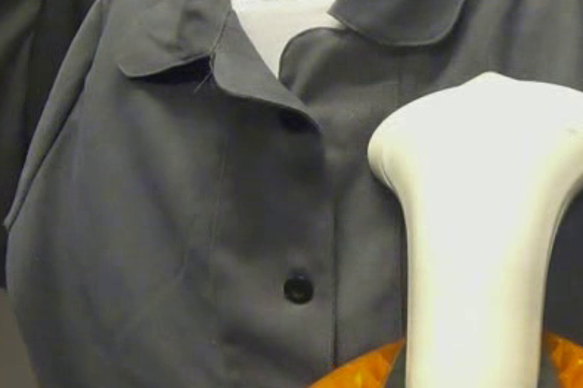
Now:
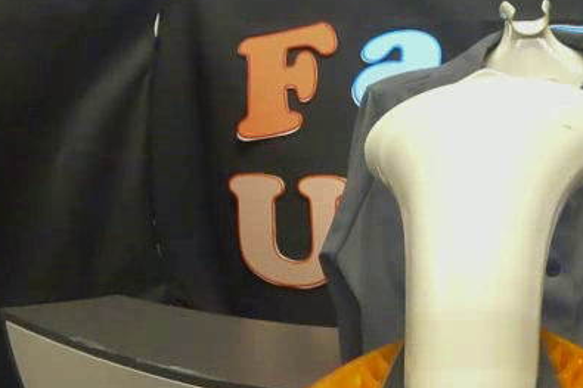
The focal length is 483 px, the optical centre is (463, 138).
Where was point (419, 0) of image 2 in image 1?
out of view
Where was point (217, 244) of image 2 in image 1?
hidden
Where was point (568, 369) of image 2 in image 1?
on the gripper
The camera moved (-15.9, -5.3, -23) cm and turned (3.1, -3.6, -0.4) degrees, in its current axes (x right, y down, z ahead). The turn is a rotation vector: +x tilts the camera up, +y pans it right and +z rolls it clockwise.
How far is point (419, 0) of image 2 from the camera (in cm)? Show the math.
Same point in image 1: out of view, so can't triangulate
Depth by eye: about 121.2 cm
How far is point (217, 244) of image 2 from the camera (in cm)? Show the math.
Same point in image 1: hidden, so can't triangulate
Depth by eye: about 111.4 cm
